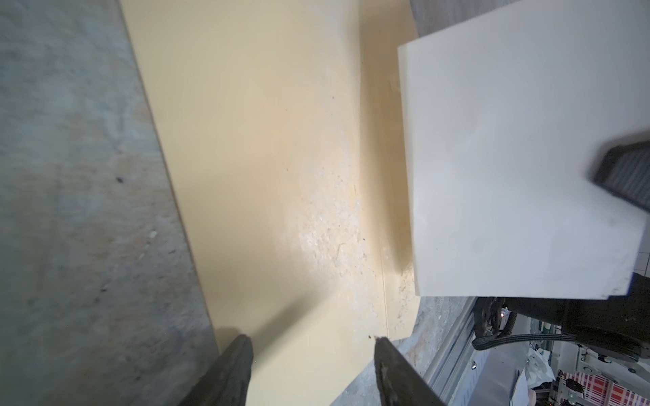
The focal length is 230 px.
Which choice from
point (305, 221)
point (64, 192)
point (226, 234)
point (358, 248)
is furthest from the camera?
point (358, 248)

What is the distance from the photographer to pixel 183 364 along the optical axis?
83mm

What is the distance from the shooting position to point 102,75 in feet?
0.206

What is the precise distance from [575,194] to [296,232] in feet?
0.411

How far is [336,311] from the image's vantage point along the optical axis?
0.428ft

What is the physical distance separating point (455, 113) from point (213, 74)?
0.103 meters

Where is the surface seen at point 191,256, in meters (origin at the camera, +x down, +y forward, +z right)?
(0.013, 0.081, -0.043)

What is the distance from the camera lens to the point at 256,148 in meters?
0.091

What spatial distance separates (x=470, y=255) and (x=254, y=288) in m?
0.116

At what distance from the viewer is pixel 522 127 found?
0.098 m

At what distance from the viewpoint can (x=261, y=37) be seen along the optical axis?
0.088 meters

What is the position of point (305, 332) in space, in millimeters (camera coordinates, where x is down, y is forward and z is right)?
(56, 118, -4)

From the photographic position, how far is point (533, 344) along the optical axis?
646 mm

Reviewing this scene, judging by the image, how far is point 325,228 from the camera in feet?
0.389

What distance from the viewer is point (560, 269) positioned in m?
0.112

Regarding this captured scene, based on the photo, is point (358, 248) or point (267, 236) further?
point (358, 248)

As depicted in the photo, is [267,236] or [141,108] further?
[267,236]

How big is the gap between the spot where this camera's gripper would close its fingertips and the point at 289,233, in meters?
0.046

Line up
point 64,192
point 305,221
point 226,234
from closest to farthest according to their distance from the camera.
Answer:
point 64,192 < point 226,234 < point 305,221

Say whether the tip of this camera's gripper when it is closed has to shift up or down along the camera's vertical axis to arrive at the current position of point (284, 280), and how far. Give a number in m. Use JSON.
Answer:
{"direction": "up", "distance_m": 0.023}

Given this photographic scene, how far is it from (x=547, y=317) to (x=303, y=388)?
1.183 ft

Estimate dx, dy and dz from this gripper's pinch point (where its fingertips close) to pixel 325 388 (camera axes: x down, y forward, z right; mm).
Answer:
(42, 38, 8)

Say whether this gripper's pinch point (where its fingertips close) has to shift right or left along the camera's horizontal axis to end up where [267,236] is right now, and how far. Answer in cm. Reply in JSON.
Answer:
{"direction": "left", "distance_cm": 1.9}

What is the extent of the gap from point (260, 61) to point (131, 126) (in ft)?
0.166

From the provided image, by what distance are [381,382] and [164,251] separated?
9.1 cm

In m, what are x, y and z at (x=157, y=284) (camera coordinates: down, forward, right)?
(0.021, 0.075, -0.052)

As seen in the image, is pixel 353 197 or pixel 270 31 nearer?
pixel 270 31
